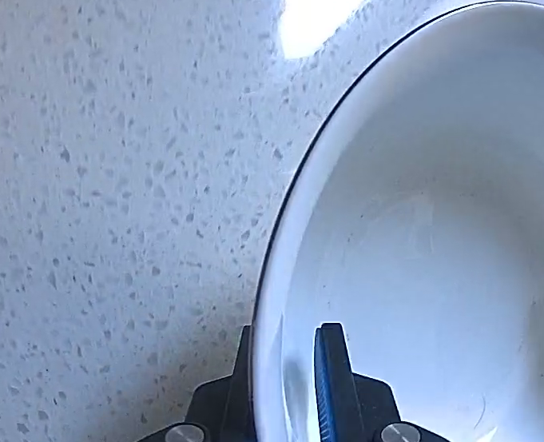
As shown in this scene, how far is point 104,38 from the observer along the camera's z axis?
0.617 feet

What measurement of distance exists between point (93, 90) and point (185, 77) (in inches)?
1.52

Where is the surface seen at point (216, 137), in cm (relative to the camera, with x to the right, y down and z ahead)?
(-2.2, -3.4, 19.8)

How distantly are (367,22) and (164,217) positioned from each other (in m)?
0.14

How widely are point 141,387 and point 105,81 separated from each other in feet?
0.39

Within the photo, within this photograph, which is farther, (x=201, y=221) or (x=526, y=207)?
(x=201, y=221)

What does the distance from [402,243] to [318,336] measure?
4.2cm

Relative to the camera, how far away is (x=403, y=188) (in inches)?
5.18

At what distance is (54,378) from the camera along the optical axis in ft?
0.56

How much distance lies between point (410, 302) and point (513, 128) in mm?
60

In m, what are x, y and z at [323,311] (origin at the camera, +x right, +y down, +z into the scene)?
(0.013, 0.023, 0.125)

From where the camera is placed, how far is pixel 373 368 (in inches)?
5.28

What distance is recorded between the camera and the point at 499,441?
145mm

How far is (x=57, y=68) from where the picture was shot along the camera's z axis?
18.2cm

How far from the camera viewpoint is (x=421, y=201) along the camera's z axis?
0.441 feet

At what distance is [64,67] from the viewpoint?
0.18 m

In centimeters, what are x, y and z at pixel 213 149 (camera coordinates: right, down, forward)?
(-2.4, -2.9, 19.7)

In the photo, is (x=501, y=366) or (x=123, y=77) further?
(x=123, y=77)

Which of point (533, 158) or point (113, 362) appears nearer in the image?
point (533, 158)

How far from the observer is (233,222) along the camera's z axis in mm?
196

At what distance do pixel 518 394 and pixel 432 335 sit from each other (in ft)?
0.15
